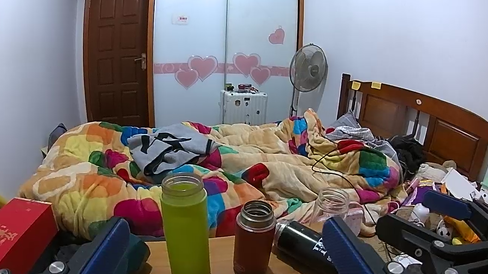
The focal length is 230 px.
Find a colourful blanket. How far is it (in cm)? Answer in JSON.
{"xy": [89, 175], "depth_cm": 61.7}
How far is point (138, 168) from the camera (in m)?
0.856
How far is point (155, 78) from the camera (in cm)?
208.1
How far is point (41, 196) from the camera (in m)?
0.499
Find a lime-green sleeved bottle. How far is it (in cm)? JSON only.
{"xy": [183, 192], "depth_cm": 27.3}
